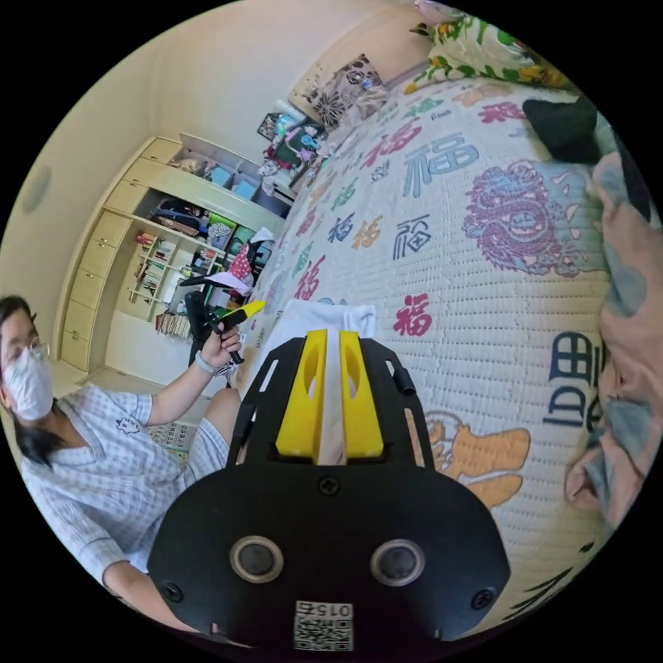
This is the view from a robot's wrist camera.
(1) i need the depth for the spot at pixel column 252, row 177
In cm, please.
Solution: about 197 cm
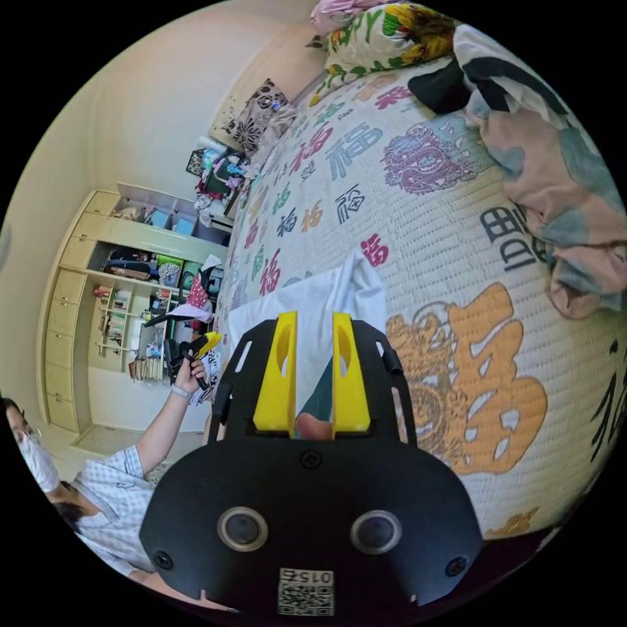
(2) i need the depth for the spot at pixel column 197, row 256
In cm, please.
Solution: about 208 cm
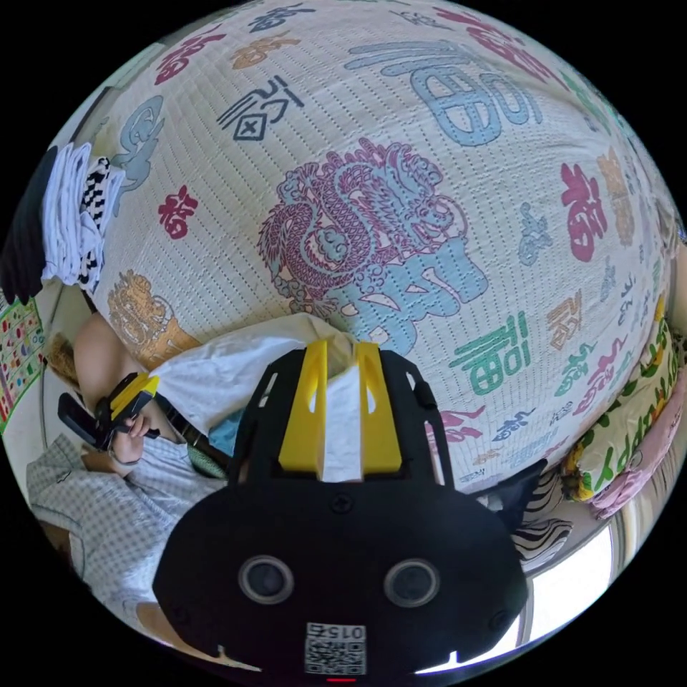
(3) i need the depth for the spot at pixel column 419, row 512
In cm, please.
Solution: about 4 cm
